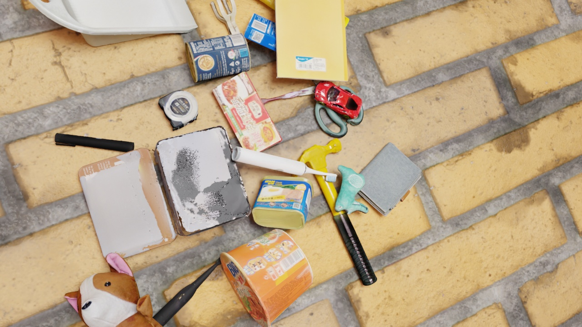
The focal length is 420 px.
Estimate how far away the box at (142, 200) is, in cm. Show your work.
Edges: (90, 217), (236, 167)
Physical span ≈ 27.3 cm
Span in the image = √((236 − 90)² + (217 − 167)²) = 154 px
Depth = focal length × physical span ÷ span in the image = 420 × 27.3 ÷ 154 = 74.5 cm
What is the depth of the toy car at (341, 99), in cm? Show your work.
Edges: (315, 87), (360, 111)
Physical span ≈ 10.3 cm
Span in the image = √((360 − 315)² + (111 − 87)²) = 51 px
Depth = focal length × physical span ÷ span in the image = 420 × 10.3 ÷ 51 = 84.8 cm
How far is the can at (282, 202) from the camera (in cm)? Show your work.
Edges: (254, 203), (310, 203)
Physical span ≈ 10.4 cm
Span in the image = 310 − 254 = 56 px
Depth = focal length × physical span ÷ span in the image = 420 × 10.4 ÷ 56 = 78.0 cm
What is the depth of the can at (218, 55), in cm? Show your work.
Edges: (188, 63), (249, 50)
Physical span ≈ 12.0 cm
Span in the image = √((249 − 188)² + (63 − 50)²) = 62 px
Depth = focal length × physical span ÷ span in the image = 420 × 12.0 ÷ 62 = 81.3 cm
